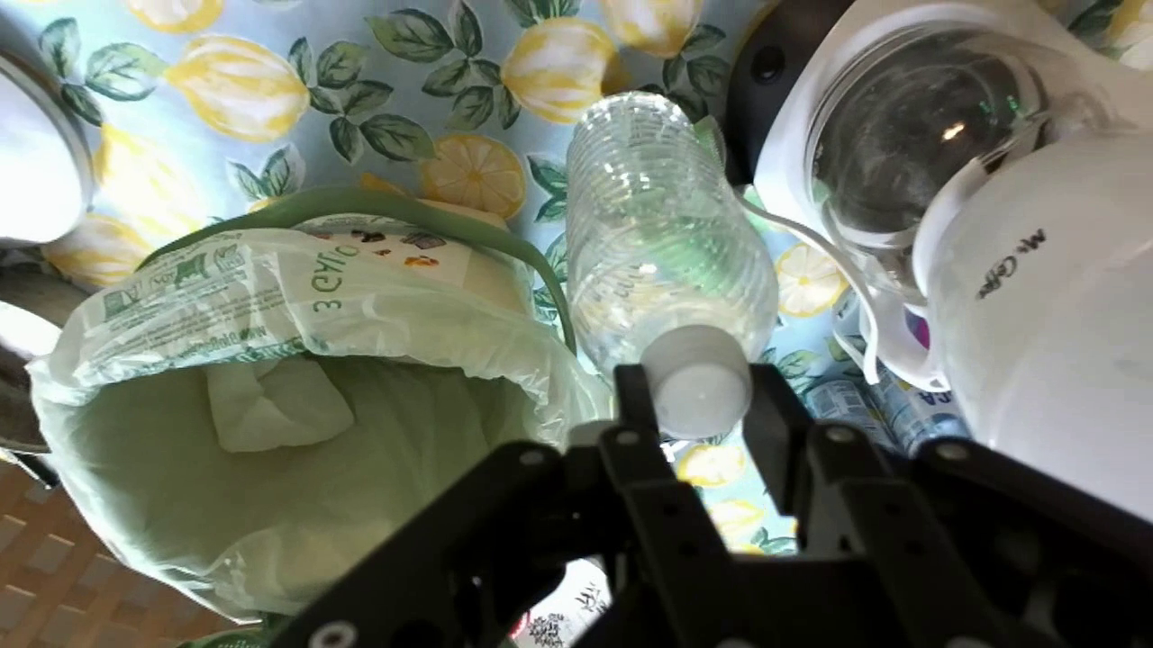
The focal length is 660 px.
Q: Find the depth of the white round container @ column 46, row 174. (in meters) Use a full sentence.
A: Along the camera's viewing axis, the white round container @ column 46, row 174 is 0.465m out.
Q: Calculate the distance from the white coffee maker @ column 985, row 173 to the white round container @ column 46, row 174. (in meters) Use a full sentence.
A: The white round container @ column 46, row 174 lies at a distance from the white coffee maker @ column 985, row 173 of about 0.585m.
